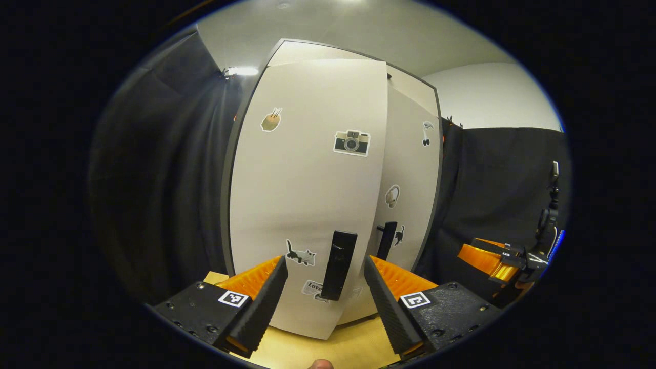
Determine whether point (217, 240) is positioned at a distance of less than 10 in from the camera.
no

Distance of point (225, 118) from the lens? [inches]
30.7 in

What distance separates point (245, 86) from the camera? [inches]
31.1 in

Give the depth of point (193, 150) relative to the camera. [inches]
25.8 in

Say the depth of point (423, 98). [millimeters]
380 mm

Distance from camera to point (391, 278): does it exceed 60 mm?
yes

